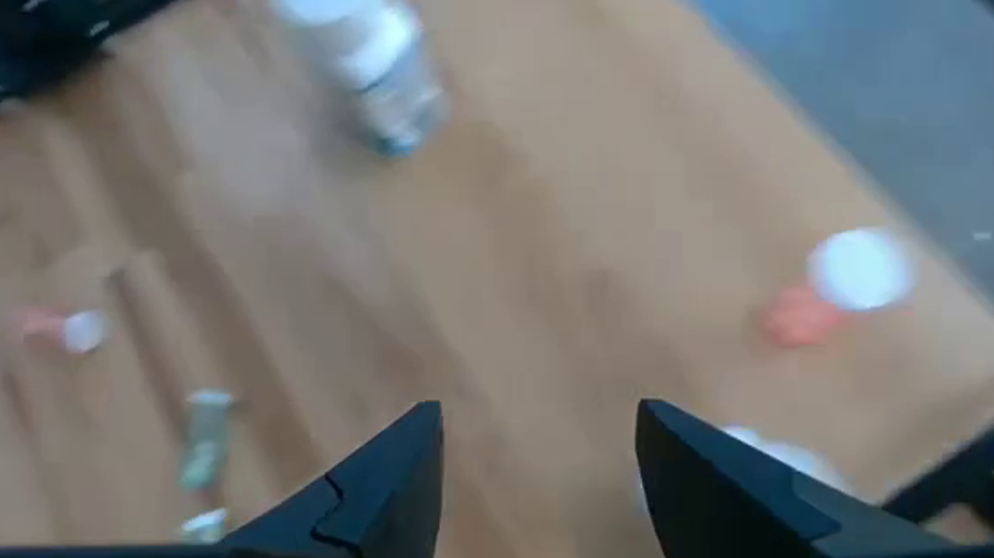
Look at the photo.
- The white cap at 860,262 — how much sideways and how much up or down to line up?
- To face the white cap at 860,262 head-on, the hand should translate 106 mm to the right and 10 mm up.
- To grab the white bottle at 361,34, do I steer left or right?
- In the photo, the white bottle at 361,34 is found to the left of the gripper.
- Distance the end effector must still advance to come level with the white bottle at 361,34?
- Moving straight along its axis, the tool tip reaches the level of the white bottle at 361,34 after 146 mm.
- How far should the end effector advance along its axis to be level with the white cap at 860,262?
- Moving straight along its axis, the tool tip reaches the level of the white cap at 860,262 after 84 mm.
